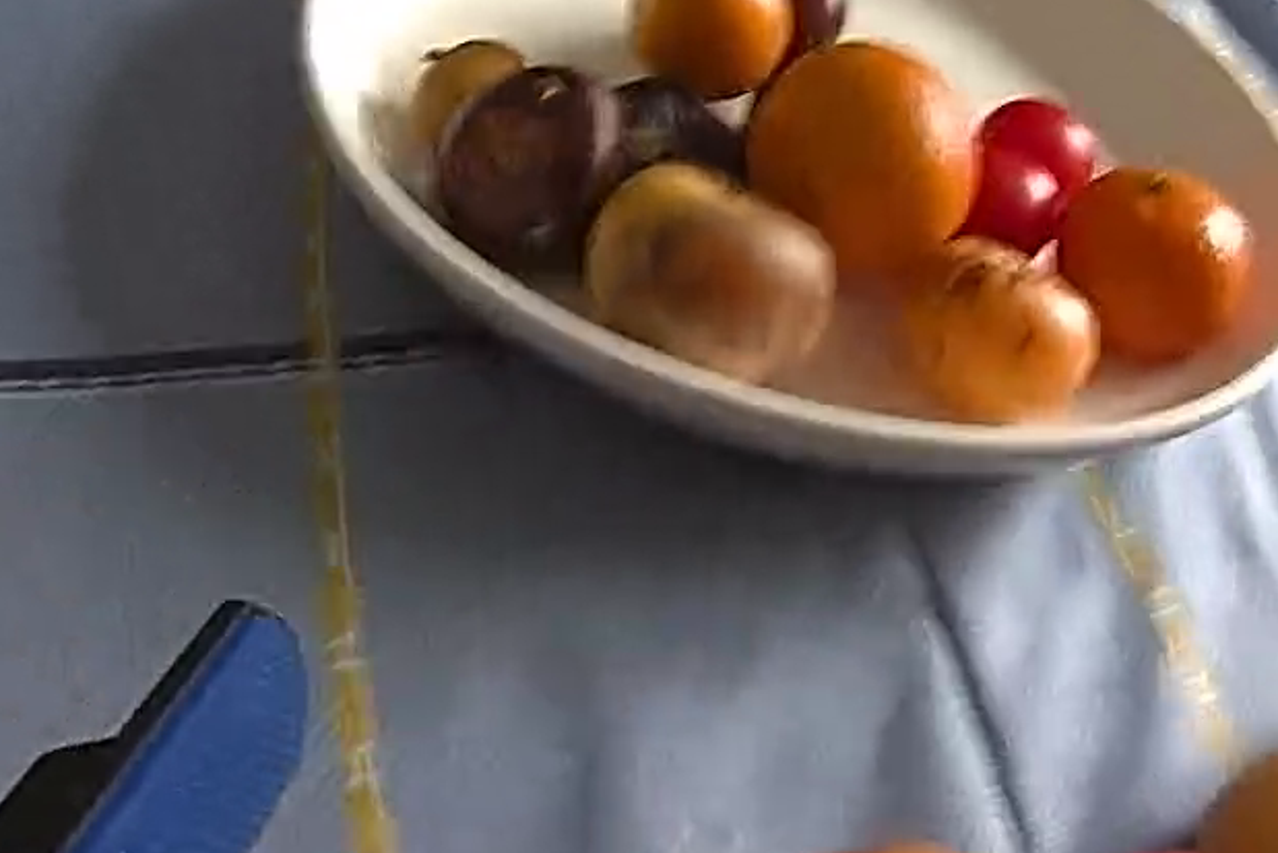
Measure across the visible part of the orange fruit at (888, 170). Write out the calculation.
True size ≈ 4.7 cm
Endpoints: (785, 72), (952, 232)
Size in pixels = sqrt((952 - 785)^2 + (232 - 72)^2) = 231 px
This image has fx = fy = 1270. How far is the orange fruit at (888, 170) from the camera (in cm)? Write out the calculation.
Distance = focal length * true size / size in pixels = 1270 * 4.7 / 231 = 25.8 cm
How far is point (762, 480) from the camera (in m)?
0.244
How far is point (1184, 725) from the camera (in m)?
0.225
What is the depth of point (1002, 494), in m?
0.258
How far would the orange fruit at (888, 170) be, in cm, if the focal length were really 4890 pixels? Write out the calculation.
Distance = focal length * true size / size in pixels = 4890 * 4.7 / 231 = 99.5 cm
